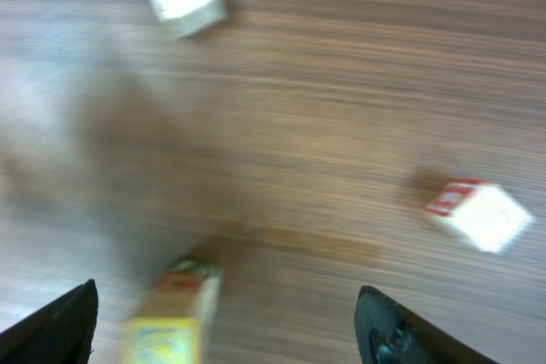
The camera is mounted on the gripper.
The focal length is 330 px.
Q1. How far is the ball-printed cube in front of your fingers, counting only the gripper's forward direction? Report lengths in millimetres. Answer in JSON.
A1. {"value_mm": 90}

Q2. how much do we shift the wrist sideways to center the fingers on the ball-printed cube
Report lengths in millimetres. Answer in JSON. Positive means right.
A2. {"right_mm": 139}

